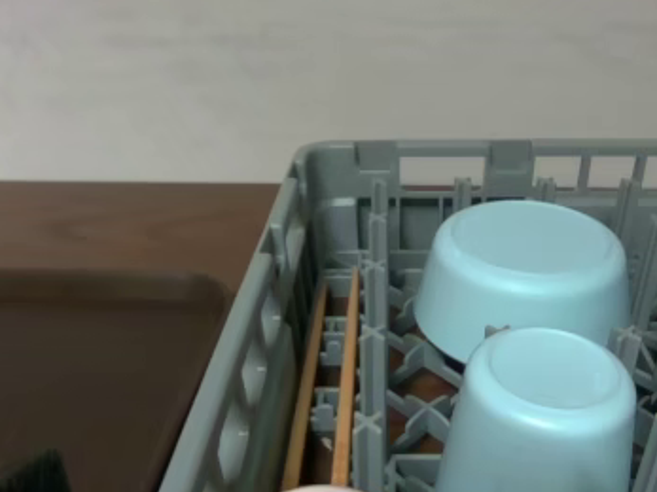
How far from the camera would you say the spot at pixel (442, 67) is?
56.0 cm
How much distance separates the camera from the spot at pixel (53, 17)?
59.3 cm
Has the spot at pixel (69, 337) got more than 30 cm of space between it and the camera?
yes
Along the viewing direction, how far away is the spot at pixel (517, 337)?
21.1 cm
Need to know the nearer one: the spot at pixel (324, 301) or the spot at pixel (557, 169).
the spot at pixel (324, 301)
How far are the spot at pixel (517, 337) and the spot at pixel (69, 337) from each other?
31.0 cm
